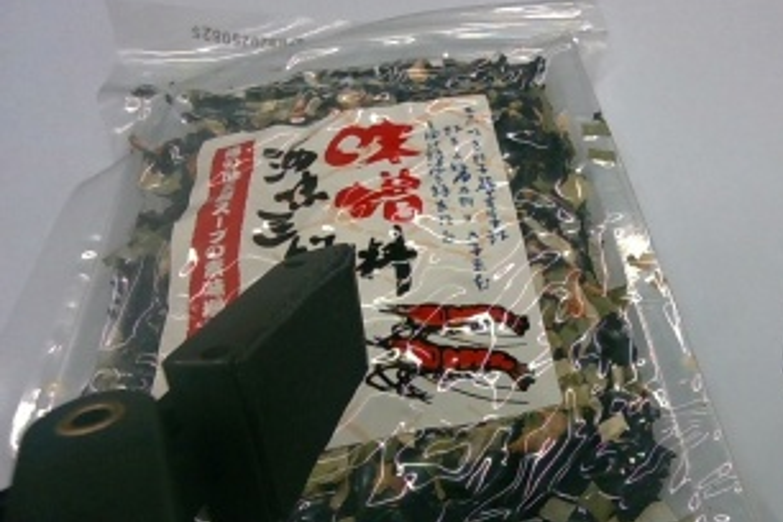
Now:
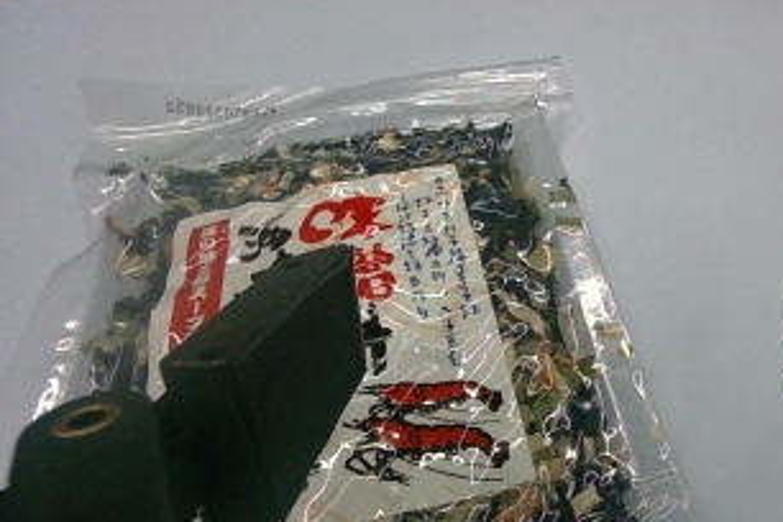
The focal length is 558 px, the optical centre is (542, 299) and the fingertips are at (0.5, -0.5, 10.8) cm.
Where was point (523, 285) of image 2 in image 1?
[554, 213]
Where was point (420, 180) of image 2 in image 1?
[450, 109]
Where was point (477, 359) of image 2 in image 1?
[503, 284]
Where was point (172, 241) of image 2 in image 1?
[196, 161]
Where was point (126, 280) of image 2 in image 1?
[149, 195]
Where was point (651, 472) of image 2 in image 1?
[681, 402]
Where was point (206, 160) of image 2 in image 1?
[232, 84]
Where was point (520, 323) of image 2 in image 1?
[550, 251]
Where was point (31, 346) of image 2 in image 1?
[53, 258]
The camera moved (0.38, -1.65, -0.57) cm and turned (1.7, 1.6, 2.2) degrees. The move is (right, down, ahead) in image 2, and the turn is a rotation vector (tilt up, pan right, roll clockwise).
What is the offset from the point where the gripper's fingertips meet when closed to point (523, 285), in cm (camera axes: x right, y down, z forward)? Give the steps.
In image 1: (554, 213)
Lens distortion: small
Corrected for the turn = (554, 213) rotated by (-1.7, -1.6, -2.2) degrees = (535, 230)
Shift in y = 230 - 285 = -55 px
Pixels from centre = 230 - 299 = -69 px
Depth = (focal length * move down - pixels from centre * move ahead) / shift = (558 * (-1.65) - (-69) * (-0.57)) / (-55) = (-920.7 - 39.33) / (-55) = -960.03 / (-55) = 17.5 cm
Right of the camera = (x - centre x) * depth / focal length = (523 - 542) * 17.5 / 558 = -0.6 cm
Down from the camera = (y - centre y) * depth / focal length = (285 - 299) * 17.5 / 558 = -0.4 cm
Offset = (right, down, depth) - fingertips = (-0.6, -0.4, 17.5) - (0.5, -0.5, 10.8) = (-1.1, 0.1, 6.7) cm
Is that point where the fingertips would close? no
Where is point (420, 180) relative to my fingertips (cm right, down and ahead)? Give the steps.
In image 1: (450, 109)
Lens distortion: small
Corrected for the turn = (450, 109) rotated by (-1.7, -1.6, -2.2) degrees = (428, 130)
Shift in y = 130 - 180 = -50 px
Pixels from centre = 130 - 299 = -169 px
Depth = (focal length * move down - pixels from centre * move ahead) / shift = (558 * (-1.65) - (-169) * (-0.57)) / (-50) = (-920.7 - 96.33) / (-50) = -1017.03 / (-50) = 20.3 cm
Right of the camera = (x - centre x) * depth / focal length = (420 - 542) * 20.3 / 558 = -4.4 cm
Down from the camera = (y - centre y) * depth / focal length = (180 - 299) * 20.3 / 558 = -4.3 cm
Offset = (right, down, depth) - fingertips = (-4.4, -4.3, 20.3) - (0.5, -0.5, 10.8) = (-4.9, -3.8, 9.5) cm
Is that point where the fingertips would close? no
